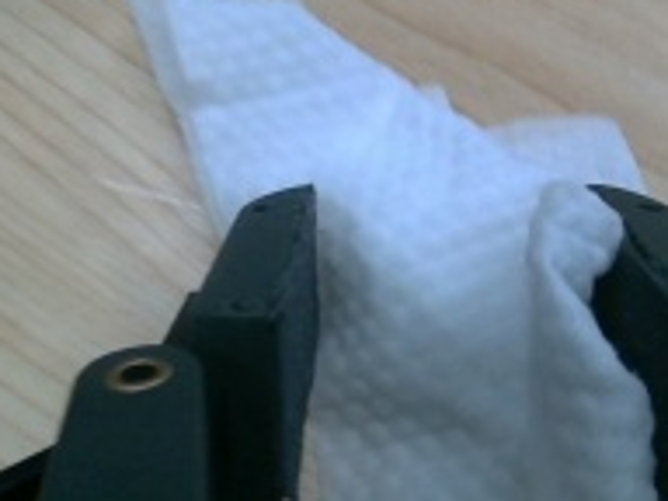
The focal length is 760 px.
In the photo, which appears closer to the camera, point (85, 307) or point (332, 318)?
point (332, 318)

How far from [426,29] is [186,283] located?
6.5cm

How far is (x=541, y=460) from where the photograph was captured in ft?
0.28

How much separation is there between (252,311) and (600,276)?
41 millimetres

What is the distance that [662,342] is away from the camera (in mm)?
73

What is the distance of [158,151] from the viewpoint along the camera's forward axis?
12.6cm

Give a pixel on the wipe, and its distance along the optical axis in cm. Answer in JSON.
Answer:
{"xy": [419, 186], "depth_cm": 10.1}

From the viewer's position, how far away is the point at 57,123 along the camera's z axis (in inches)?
5.21

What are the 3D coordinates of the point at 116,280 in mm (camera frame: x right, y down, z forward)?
(-33, 4, 119)

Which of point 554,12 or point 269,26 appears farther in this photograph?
point 554,12

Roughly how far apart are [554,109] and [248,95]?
5.5 centimetres

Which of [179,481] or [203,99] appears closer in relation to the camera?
[179,481]

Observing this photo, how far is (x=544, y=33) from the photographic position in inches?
5.52

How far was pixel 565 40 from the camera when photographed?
13.9 cm

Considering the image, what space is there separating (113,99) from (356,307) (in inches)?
2.61

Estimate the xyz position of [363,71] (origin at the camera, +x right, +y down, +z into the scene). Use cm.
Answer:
(0.5, -2.9, 12.0)

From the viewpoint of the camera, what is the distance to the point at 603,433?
0.08 metres

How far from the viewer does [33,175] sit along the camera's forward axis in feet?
0.42
